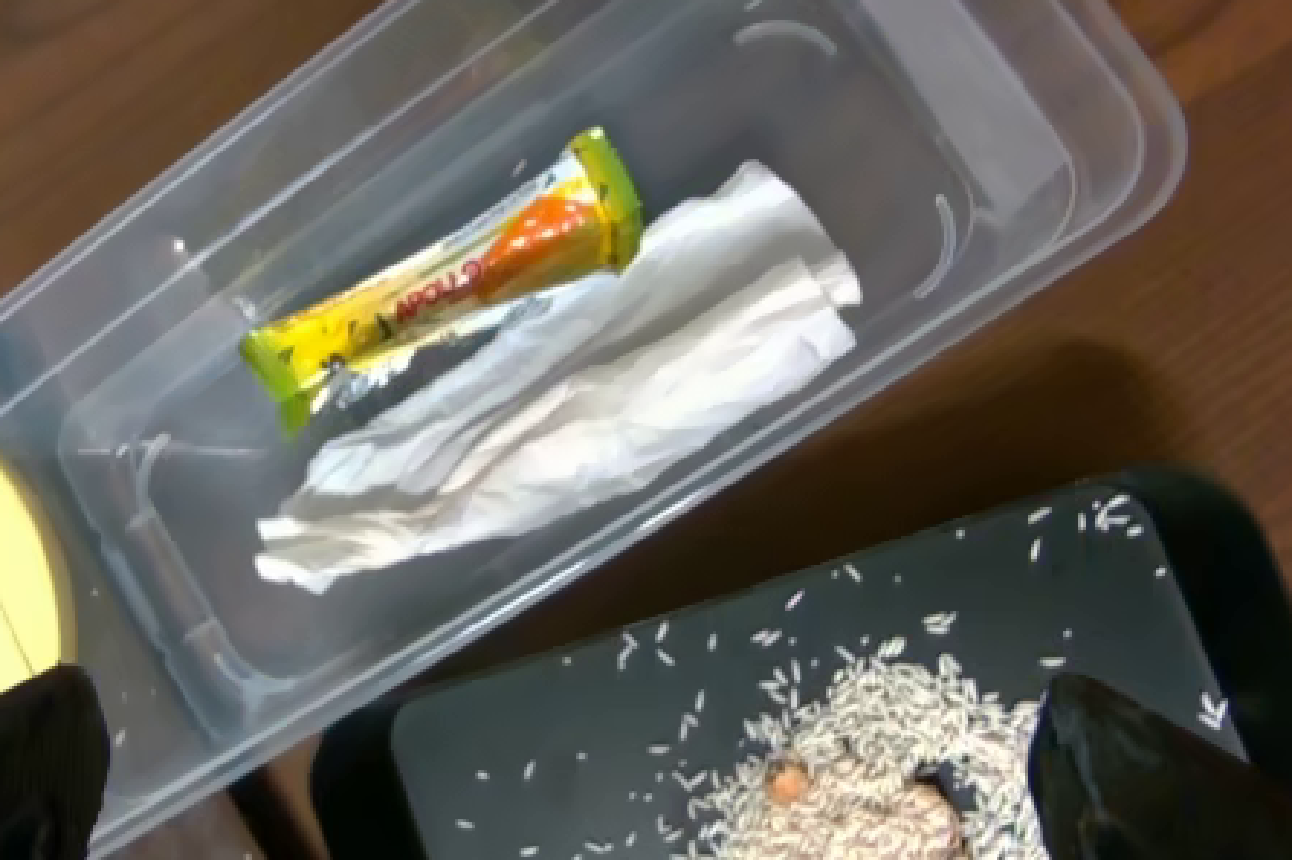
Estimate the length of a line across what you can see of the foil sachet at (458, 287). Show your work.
Real size: about 13.1 cm
Opposite edges: (274, 397), (630, 185)
Size in the image = sqrt((630 - 274)^2 + (397 - 185)^2) = 414 px
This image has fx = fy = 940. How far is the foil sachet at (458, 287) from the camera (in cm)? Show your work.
Distance from the camera = focal length * real size / size in the image = 940 * 13.1 / 414 = 29.7 cm
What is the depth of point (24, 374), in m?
0.28
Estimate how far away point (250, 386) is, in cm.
32.9
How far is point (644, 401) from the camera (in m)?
0.28
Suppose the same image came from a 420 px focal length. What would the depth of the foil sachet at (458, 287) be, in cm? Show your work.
Distance from the camera = focal length * real size / size in the image = 420 * 13.1 / 414 = 13.3 cm
